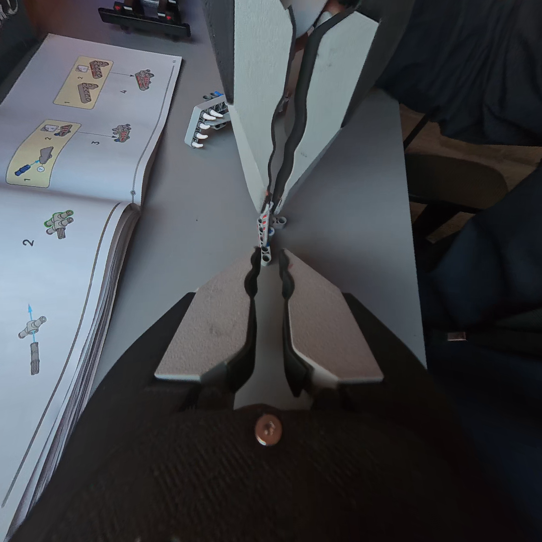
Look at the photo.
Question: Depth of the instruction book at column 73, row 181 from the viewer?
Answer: 165 millimeters

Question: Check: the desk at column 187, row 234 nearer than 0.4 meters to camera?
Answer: yep

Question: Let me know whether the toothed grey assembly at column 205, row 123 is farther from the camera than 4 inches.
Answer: yep

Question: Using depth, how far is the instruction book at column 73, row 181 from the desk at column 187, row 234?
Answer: 88 millimeters

